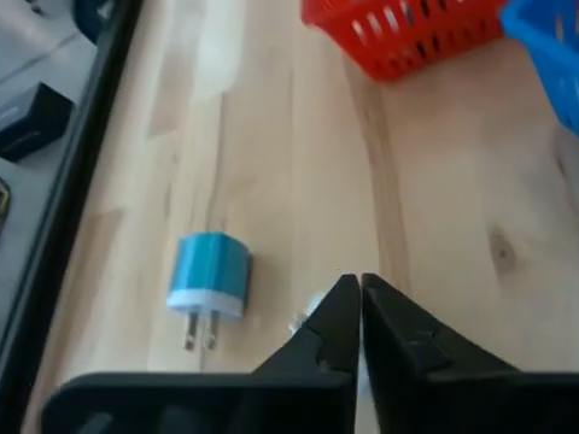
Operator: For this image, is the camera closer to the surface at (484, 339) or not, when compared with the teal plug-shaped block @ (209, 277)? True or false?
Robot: true
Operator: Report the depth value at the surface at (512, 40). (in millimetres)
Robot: ~171 mm
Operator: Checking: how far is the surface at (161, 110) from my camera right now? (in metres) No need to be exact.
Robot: ~0.31 m
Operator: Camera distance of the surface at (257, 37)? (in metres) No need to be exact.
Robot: ~0.28 m
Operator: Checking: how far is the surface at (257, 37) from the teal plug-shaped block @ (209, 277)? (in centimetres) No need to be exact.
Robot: ~19 cm
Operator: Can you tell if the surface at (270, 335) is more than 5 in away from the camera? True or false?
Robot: true
